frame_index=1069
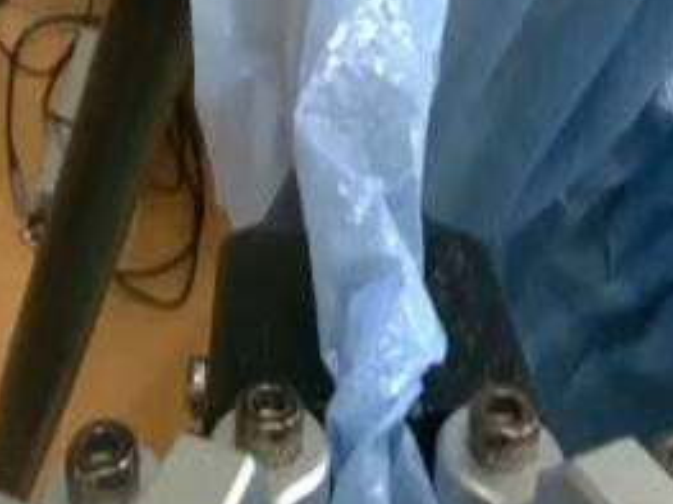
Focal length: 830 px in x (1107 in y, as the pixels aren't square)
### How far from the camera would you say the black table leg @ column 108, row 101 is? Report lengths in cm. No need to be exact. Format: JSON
{"value_cm": 42}

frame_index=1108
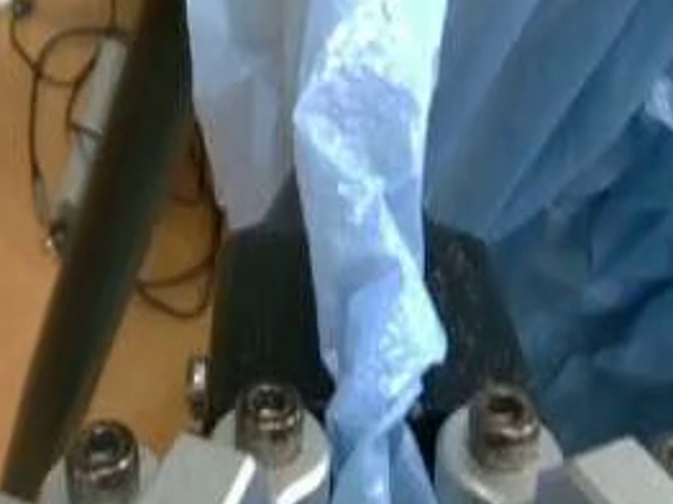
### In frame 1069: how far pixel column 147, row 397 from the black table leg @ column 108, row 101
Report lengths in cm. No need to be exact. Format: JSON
{"value_cm": 63}

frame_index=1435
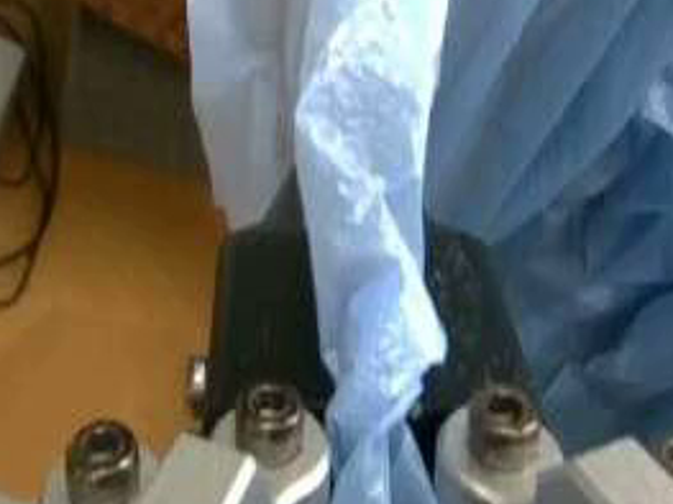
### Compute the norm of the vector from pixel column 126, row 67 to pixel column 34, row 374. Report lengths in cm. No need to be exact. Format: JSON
{"value_cm": 35}

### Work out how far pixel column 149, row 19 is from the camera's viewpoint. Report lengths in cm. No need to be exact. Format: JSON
{"value_cm": 112}

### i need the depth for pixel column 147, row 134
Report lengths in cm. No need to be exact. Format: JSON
{"value_cm": 118}

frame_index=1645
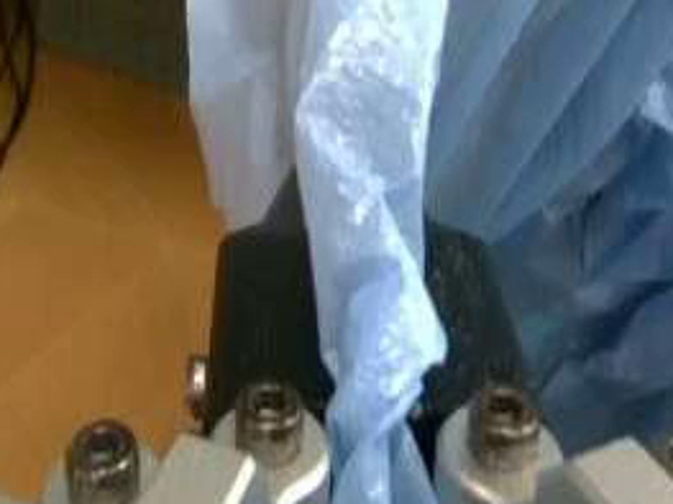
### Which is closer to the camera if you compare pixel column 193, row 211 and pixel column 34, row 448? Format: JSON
{"value": "pixel column 34, row 448"}

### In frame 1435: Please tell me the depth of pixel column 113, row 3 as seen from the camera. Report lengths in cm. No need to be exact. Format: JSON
{"value_cm": 110}

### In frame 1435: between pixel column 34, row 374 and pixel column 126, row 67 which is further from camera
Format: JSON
{"value": "pixel column 126, row 67"}

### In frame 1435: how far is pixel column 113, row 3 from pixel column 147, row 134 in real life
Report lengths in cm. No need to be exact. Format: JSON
{"value_cm": 15}

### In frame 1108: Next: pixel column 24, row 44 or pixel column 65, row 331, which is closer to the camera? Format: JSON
{"value": "pixel column 65, row 331"}

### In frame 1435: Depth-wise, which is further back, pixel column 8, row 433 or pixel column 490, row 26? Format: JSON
{"value": "pixel column 8, row 433"}

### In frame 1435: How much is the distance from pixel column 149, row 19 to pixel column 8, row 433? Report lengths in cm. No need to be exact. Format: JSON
{"value_cm": 45}

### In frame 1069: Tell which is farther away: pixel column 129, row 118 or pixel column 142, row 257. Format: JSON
{"value": "pixel column 142, row 257"}

